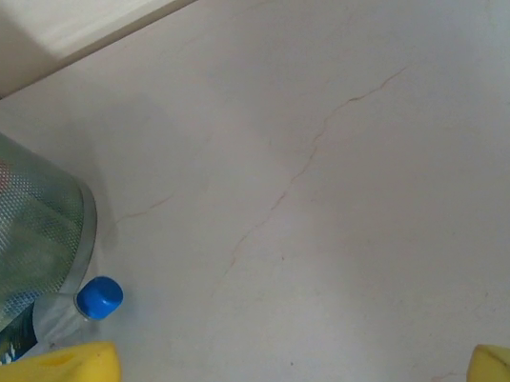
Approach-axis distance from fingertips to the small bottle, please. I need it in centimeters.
roughly 15.5cm

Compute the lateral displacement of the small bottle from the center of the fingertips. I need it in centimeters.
18.6cm to the left

